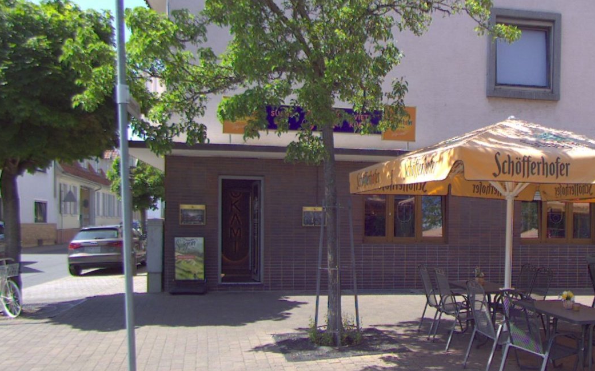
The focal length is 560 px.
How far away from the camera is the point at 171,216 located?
11.9m

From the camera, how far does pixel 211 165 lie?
12.0 metres

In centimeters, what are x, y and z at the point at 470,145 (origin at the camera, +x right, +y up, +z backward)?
(145, 33, -460)

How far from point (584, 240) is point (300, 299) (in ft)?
23.4

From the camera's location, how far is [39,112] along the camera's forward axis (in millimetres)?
8807

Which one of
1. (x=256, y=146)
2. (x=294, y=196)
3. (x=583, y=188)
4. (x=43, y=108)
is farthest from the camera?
(x=294, y=196)

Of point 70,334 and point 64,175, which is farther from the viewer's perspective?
point 64,175

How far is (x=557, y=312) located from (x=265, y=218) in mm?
7568

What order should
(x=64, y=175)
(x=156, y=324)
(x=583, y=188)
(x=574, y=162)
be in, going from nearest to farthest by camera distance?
1. (x=574, y=162)
2. (x=583, y=188)
3. (x=156, y=324)
4. (x=64, y=175)

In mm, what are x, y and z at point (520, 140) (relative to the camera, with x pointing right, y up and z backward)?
(2085, 415, -5102)

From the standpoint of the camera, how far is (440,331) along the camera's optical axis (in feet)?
23.8

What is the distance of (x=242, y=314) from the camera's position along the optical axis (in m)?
8.74

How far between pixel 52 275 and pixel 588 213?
14.0 m

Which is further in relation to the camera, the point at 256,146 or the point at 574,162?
the point at 256,146

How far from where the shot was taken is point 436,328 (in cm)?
762

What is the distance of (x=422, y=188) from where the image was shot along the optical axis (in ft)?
25.3

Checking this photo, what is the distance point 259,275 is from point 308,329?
509cm

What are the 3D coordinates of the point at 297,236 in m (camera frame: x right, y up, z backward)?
(0.02, -1.04, -12.07)

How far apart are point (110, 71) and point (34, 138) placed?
17.6 feet

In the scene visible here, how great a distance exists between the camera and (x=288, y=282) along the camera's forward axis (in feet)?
39.5

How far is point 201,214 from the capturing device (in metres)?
11.9

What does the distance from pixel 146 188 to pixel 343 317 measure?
14.9 m

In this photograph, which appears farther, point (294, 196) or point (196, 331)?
point (294, 196)
